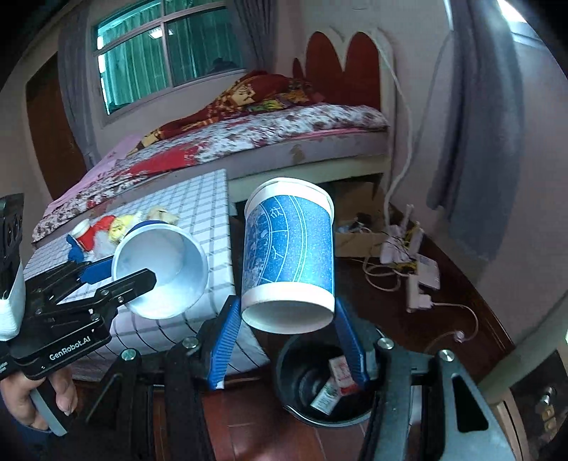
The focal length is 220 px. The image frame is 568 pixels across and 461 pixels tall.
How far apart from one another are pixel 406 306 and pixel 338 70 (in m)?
1.256

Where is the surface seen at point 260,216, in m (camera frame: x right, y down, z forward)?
(-0.015, -0.016, 0.130)

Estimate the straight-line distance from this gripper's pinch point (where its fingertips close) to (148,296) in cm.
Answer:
13.6

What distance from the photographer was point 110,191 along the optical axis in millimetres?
637

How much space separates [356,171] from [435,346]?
2.509 feet

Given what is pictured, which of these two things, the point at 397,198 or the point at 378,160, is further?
the point at 397,198

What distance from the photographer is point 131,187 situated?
0.654m

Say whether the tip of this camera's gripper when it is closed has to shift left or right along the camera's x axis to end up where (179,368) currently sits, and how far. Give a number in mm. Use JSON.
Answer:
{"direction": "left", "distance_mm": 40}

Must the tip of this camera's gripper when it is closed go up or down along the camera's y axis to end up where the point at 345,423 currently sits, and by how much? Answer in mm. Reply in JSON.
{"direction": "down", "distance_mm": 264}

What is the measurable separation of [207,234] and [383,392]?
376 millimetres

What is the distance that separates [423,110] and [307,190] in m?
0.828

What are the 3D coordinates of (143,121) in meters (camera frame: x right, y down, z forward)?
(-1.407, -1.211, 1.563)

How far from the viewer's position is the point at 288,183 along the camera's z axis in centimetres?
13.6

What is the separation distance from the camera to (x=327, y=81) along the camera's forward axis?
109.1 cm

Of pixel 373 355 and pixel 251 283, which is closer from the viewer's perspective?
pixel 373 355

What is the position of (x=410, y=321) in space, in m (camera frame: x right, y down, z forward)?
(0.423, 0.263, 0.617)

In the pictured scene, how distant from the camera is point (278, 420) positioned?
0.452 meters

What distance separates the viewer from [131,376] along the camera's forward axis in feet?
0.180

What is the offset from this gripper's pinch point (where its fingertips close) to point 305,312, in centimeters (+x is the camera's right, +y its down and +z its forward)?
(1.0, 0.2, -1.0)

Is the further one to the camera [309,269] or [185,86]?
[185,86]

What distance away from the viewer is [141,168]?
0.666m

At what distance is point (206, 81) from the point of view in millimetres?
1552

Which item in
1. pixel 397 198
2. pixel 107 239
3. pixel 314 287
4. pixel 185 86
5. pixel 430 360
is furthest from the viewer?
pixel 185 86

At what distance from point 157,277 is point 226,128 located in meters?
0.902

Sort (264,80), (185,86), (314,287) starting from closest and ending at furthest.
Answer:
(314,287) < (264,80) < (185,86)

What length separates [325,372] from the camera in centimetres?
53.8

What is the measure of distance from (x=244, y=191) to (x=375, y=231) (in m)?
0.570
